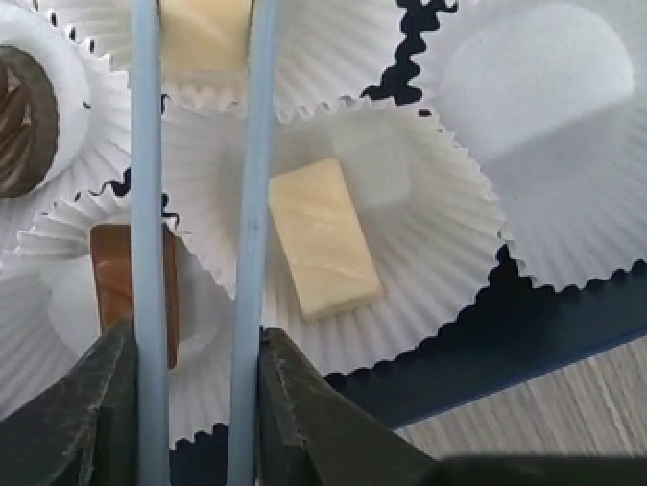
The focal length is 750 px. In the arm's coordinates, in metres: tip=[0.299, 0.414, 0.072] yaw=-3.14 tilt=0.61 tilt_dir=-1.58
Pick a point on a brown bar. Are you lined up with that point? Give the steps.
Brown bar: pixel (108, 241)
Where the gripper would land if it went straight down: (203, 282)
Gap right in the image ≈ -0.023 m
Gap up in the image ≈ 0.011 m
Image right, in the arm's axes = (cos(yaw), sin(yaw)) = (cos(-3.14), sin(-3.14)) = (-1.000, -0.002)
Image up, in the arm's axes = (-sin(yaw), cos(yaw)) = (0.002, -1.000)
Move = gap right * image right + gap up * image up = -0.023 * (-1.000, -0.002) + 0.011 * (0.002, -1.000) = (0.023, -0.011) m
Goal = tip + move = (0.299, 0.414) + (0.023, -0.011) = (0.322, 0.403) m
Length of the move = sqrt(0.023^2 + (-0.011)^2) = 0.025 m
Lined up (within 0.02 m)? 0.025 >= 0.02, so no
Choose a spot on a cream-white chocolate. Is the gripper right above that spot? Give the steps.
Cream-white chocolate: pixel (313, 212)
Where the gripper would land if it went straight down: (203, 282)
Gap right in the image ≈ 0.025 m
Gap up in the image ≈ 0.021 m
Image right, in the arm's axes = (cos(yaw), sin(yaw)) = (cos(-3.14), sin(-3.14)) = (-1.000, -0.002)
Image up, in the arm's axes = (-sin(yaw), cos(yaw)) = (0.002, -1.000)
Move = gap right * image right + gap up * image up = 0.025 * (-1.000, -0.002) + 0.021 * (0.002, -1.000) = (-0.025, -0.021) m
Goal = tip + move = (0.299, 0.414) + (-0.025, -0.021) = (0.274, 0.393) m
Length of the move = sqrt((-0.025)^2 + (-0.021)^2) = 0.033 m
Lined up (within 0.02 m)? 0.033 >= 0.02, so no
